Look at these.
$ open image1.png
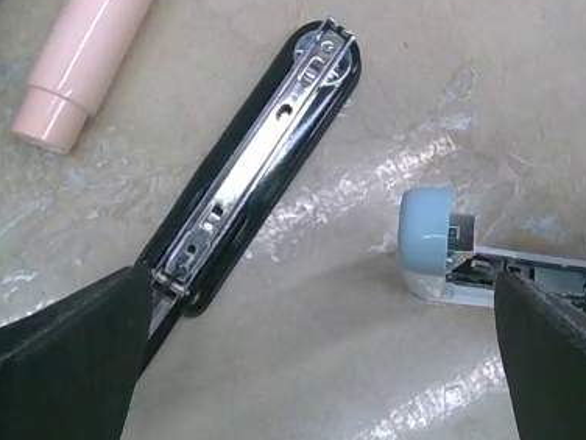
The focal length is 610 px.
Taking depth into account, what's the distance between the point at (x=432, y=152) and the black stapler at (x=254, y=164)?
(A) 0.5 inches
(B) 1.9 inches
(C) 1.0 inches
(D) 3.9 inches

(D) 3.9 inches

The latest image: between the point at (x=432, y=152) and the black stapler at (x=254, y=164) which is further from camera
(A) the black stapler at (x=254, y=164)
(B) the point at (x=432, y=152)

(B) the point at (x=432, y=152)

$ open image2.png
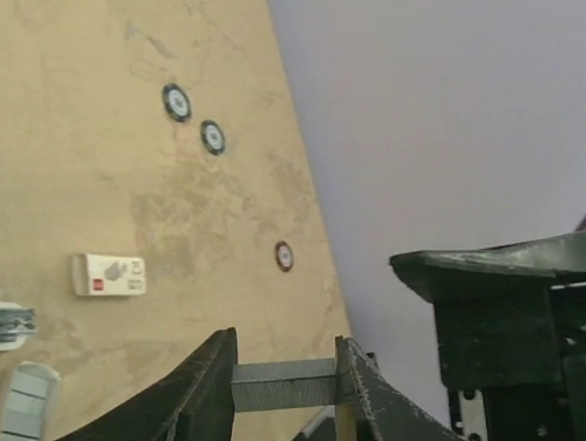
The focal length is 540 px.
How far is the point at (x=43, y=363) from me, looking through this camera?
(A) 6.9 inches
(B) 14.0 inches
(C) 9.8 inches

(B) 14.0 inches

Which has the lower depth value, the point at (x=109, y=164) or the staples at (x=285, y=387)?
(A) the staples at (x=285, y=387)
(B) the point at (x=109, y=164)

(A) the staples at (x=285, y=387)

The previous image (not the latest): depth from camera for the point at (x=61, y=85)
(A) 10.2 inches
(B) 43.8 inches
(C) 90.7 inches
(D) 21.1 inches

(A) 10.2 inches

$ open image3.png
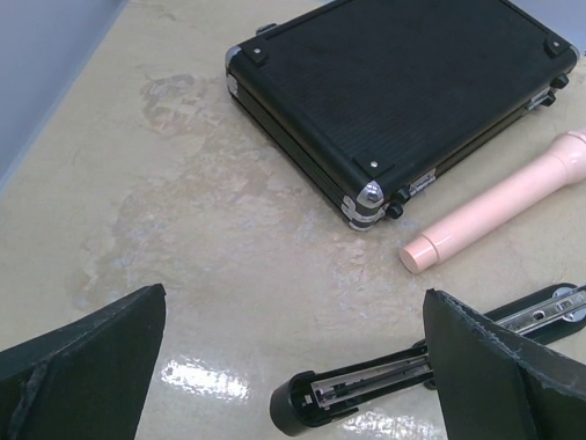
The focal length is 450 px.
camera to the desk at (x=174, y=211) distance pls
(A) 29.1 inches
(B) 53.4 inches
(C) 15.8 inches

(C) 15.8 inches

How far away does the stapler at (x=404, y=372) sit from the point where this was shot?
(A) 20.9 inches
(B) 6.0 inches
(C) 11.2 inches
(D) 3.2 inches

(C) 11.2 inches

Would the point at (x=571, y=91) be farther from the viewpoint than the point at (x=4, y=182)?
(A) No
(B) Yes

(B) Yes

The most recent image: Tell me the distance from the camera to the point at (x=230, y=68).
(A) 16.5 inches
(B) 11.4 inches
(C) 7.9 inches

(A) 16.5 inches

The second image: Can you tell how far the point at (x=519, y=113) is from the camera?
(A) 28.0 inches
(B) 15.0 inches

(A) 28.0 inches

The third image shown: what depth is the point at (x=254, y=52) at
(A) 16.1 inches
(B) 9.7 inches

(A) 16.1 inches

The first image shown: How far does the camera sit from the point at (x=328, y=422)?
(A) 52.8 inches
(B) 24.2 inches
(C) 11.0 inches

(C) 11.0 inches

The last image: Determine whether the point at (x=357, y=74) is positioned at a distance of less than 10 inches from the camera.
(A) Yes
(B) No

(B) No

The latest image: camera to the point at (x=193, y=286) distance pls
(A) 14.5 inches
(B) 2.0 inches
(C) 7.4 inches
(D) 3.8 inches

(A) 14.5 inches

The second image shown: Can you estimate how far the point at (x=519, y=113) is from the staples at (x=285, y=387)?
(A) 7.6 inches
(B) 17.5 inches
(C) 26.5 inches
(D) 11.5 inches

(C) 26.5 inches

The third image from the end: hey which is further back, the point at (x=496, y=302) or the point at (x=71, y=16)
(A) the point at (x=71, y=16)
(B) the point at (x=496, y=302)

(A) the point at (x=71, y=16)

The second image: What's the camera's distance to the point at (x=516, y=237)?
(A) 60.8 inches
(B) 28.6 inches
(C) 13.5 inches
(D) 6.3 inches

(B) 28.6 inches

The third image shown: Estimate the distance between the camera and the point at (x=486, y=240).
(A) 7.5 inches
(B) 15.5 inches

(B) 15.5 inches

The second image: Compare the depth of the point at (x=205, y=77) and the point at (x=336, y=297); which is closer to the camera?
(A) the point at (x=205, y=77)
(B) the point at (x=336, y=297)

(A) the point at (x=205, y=77)

